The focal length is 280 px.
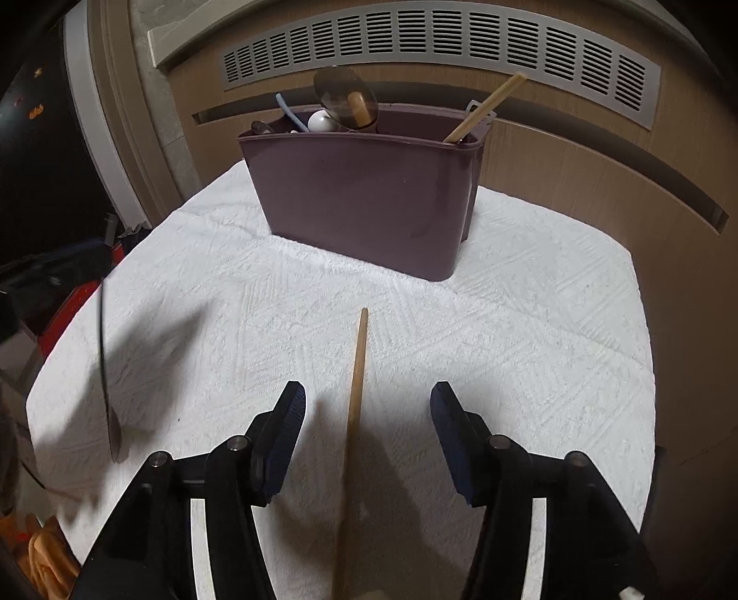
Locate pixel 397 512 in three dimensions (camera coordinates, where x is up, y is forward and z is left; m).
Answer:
(-0.096, 0.111, -0.015)

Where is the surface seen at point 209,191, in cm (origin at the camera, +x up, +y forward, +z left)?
(18.1, 35.1, 23.8)

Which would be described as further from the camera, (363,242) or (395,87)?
(395,87)

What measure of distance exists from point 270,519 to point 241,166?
1.550 ft

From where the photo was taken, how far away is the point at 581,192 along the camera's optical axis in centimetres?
21.8

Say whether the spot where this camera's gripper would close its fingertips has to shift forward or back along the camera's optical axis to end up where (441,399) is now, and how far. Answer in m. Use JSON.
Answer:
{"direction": "back", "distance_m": 0.029}

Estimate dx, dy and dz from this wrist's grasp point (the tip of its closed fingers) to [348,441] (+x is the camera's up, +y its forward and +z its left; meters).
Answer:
(-0.031, 0.008, 0.011)

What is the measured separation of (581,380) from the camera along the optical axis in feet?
0.46

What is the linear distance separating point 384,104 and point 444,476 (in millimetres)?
358

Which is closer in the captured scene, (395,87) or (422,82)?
(422,82)

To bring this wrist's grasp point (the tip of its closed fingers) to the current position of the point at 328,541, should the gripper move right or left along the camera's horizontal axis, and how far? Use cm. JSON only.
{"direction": "left", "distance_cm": 2.0}

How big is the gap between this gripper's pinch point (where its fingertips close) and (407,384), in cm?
3.4

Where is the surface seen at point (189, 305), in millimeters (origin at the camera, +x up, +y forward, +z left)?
(6, 209, 152)

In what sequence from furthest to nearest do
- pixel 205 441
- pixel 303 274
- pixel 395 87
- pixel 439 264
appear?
1. pixel 395 87
2. pixel 303 274
3. pixel 439 264
4. pixel 205 441

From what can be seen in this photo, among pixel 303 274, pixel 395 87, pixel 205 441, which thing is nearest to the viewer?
pixel 205 441

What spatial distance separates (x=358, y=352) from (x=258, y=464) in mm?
107

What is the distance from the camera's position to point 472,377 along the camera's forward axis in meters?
0.15

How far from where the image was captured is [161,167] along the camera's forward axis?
428 millimetres

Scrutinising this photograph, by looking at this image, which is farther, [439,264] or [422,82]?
[422,82]

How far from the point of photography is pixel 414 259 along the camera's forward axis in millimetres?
193

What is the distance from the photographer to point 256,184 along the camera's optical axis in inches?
8.33

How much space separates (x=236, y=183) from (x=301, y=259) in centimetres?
23.1

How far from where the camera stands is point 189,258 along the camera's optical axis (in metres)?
0.25

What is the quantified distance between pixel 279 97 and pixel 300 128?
0.04 m

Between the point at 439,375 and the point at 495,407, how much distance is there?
0.04m

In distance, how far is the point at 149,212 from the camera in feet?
1.69

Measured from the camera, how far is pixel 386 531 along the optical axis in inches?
4.16
